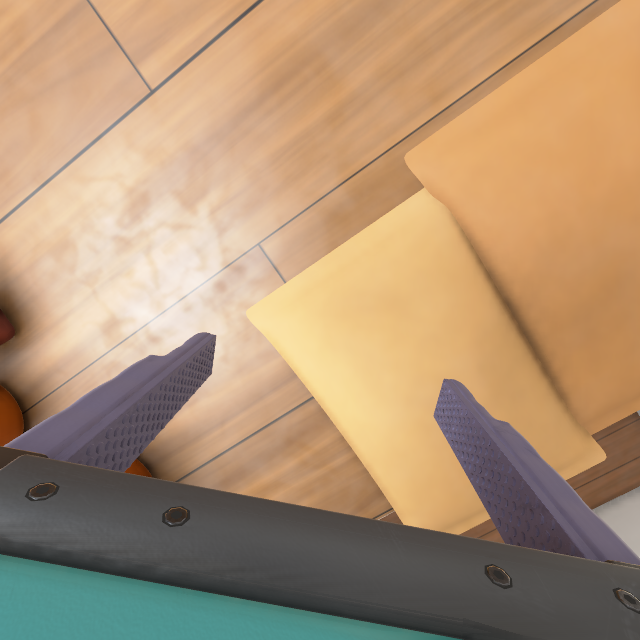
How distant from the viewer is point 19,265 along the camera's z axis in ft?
1.042

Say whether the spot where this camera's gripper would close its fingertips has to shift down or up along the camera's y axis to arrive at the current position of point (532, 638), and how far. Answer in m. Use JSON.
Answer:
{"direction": "down", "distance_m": 0.017}

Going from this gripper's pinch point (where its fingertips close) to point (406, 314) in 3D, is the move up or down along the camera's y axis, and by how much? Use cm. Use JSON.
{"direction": "up", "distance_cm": 3.6}

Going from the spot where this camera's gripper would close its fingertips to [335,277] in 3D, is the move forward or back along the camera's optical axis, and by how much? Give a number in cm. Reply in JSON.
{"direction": "forward", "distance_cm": 9.6}

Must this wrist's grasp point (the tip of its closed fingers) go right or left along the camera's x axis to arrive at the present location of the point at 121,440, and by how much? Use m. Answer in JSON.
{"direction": "left", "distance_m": 0.066}

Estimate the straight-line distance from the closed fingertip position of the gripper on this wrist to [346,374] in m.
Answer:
0.100

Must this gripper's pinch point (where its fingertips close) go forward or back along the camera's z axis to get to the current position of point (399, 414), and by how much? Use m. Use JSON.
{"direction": "forward", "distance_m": 0.097}

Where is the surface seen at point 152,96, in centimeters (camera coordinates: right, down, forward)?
(-13.1, -17.5, 28.4)

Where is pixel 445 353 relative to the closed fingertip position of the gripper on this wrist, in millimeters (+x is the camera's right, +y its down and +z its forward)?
(97, -5, 84)

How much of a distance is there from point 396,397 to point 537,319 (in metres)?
0.130

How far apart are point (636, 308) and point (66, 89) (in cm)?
47.4

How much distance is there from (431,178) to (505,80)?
0.284 ft

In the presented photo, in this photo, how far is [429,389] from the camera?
0.970ft

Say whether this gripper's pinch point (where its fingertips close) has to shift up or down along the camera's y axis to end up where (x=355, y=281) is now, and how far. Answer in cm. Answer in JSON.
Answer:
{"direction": "up", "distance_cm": 6.3}

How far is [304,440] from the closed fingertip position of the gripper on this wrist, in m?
0.162

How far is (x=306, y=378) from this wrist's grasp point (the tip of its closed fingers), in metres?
0.116

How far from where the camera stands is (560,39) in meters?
0.264

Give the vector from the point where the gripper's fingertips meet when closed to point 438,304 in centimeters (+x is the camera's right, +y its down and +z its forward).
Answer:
(9.0, -4.4, 8.0)

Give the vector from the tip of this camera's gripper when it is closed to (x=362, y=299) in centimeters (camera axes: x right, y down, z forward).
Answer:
(3.1, -4.8, 8.8)

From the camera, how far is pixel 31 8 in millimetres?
274
